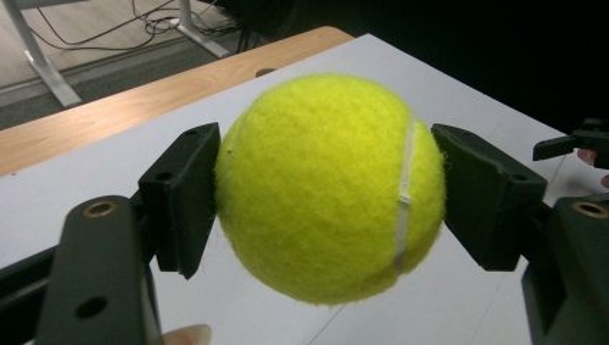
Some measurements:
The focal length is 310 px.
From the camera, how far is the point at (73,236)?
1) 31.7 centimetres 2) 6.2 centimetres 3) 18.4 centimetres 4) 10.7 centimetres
2
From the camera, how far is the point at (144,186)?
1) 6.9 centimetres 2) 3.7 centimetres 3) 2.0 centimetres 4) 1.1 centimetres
1
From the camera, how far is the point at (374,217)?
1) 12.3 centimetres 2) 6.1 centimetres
2
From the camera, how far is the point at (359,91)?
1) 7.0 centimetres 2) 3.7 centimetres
1
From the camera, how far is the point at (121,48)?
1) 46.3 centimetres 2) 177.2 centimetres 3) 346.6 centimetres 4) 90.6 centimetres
2
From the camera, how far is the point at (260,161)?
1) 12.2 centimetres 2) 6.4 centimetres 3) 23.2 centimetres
2
